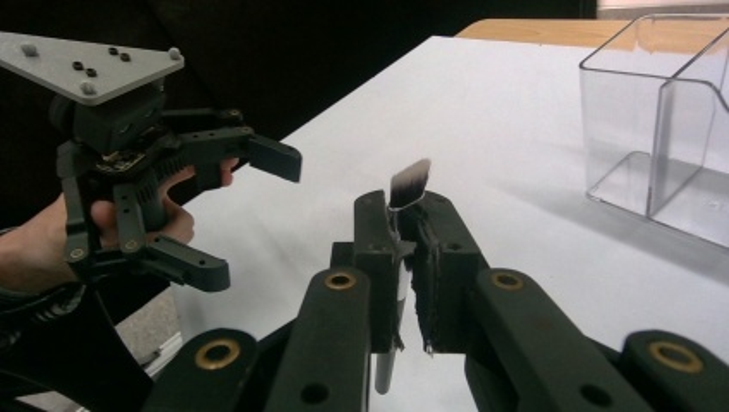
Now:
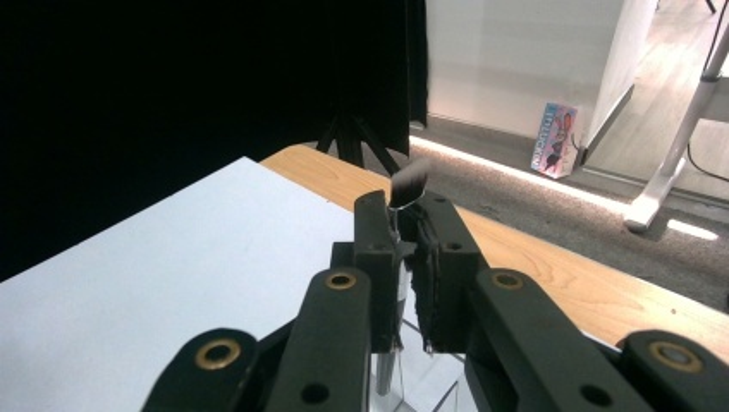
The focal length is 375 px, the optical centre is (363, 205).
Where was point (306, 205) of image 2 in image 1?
[516, 53]
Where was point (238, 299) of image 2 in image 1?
[471, 128]
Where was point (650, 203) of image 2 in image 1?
out of view
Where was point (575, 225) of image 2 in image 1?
out of view
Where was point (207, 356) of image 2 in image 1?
on the gripper
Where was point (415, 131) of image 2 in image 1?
hidden
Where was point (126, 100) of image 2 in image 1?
[299, 37]
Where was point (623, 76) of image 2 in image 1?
out of view
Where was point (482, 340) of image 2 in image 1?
on the gripper
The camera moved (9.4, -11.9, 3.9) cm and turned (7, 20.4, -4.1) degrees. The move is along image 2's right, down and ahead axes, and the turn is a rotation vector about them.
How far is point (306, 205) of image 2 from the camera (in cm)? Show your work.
Match in image 1: (516, 53)
Lens distortion: small
Corrected for the turn = (516, 53) rotated by (-7, -20.4, 4.1) degrees = (379, 119)
Shift in y = 119 - 205 = -86 px
Pixels from centre = 119 - 205 = -86 px
Depth = (focal length * move down - pixels from centre * move ahead) / shift = (375 * (-11.9) - (-86) * 3.9) / (-86) = (-4462.5 - (-335.4)) / (-86) = -4127.1 / (-86) = 48.0 cm
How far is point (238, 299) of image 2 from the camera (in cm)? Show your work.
Match in image 1: (471, 128)
Lens distortion: small
Corrected for the turn = (471, 128) rotated by (-7, -20.4, 4.1) degrees = (337, 180)
Shift in y = 180 - 299 = -119 px
Pixels from centre = 180 - 205 = -25 px
Depth = (focal length * move down - pixels from centre * move ahead) / shift = (375 * (-11.9) - (-25) * 3.9) / (-119) = (-4462.5 - (-97.5)) / (-119) = -4365 / (-119) = 36.7 cm
